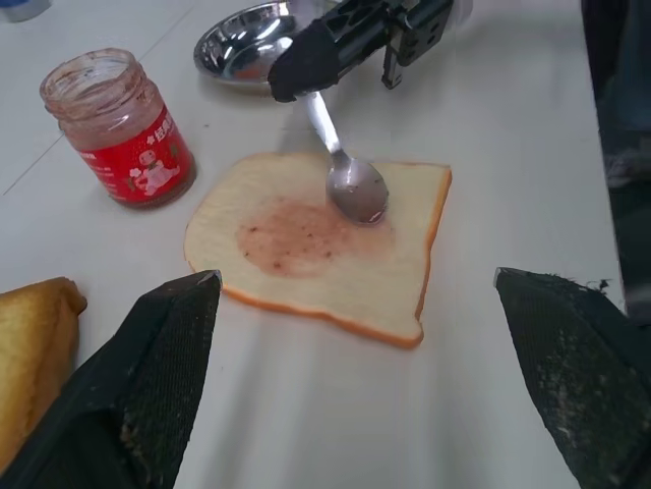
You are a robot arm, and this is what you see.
[request] Camera distance of the spot at [169, 405]? No need to be exact.
[reply] 69 mm
[request] More than 500 mm between the camera and the spot at [526, 67]?
[reply] no
[request] How far does the spot at [461, 379] sit from the spot at [169, 405]? No need to be exact.
[reply] 128 mm
[request] the depth at the spot at [576, 359]? No need to be exact.
[reply] 68 mm
[request] How far is the spot at [143, 199] away from the spot at [539, 325]? No need to be exact.
[reply] 233 mm
[request] Tell me how far into the scene the spot at [143, 199] sits, measured from the camera. No need to be exact.
[reply] 247 mm
[request] what's the gap in depth from the spot at [539, 325] to the spot at [461, 379]
No need to be exact.
[reply] 83 mm
[request] Find the depth of the spot at [343, 278]. No need to be exact.
[reply] 189 mm
